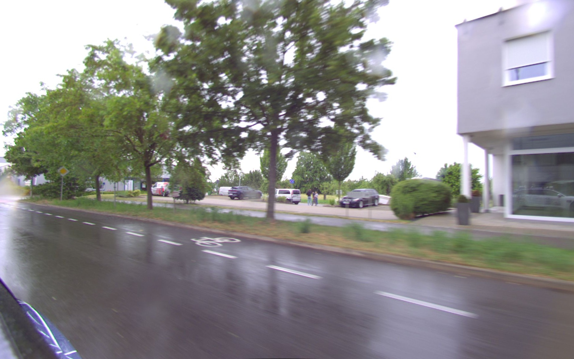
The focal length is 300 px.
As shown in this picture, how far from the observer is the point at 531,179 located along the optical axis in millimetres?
10181

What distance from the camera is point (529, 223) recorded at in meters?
9.94

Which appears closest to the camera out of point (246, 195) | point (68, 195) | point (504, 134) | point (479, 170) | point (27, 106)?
point (504, 134)

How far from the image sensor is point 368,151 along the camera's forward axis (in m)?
9.95

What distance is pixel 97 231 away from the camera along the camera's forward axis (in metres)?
9.50

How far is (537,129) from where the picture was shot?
33.1 ft

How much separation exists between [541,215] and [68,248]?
89.3 ft

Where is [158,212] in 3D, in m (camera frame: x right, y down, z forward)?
(-5.97, 1.58, 14.38)

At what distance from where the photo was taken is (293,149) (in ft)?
38.2

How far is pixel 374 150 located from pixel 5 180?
62.1 m

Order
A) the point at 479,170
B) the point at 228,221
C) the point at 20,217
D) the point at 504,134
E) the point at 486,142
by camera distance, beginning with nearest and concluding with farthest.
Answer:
1. the point at 228,221
2. the point at 504,134
3. the point at 486,142
4. the point at 20,217
5. the point at 479,170

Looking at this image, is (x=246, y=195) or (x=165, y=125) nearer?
(x=165, y=125)

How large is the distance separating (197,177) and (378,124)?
8932mm

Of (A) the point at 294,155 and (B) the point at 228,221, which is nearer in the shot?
(B) the point at 228,221

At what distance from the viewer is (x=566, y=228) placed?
350 inches

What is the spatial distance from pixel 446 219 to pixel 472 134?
10.5ft

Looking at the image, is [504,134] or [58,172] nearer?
[504,134]

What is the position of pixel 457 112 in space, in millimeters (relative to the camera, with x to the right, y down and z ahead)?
(6304, -2311, 10728)

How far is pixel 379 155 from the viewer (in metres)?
9.71

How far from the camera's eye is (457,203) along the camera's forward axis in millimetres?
10127

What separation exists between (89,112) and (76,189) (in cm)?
1984

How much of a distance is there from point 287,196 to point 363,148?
2652 cm

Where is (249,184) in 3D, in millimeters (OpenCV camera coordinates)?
(-8071, 1489, 71955)
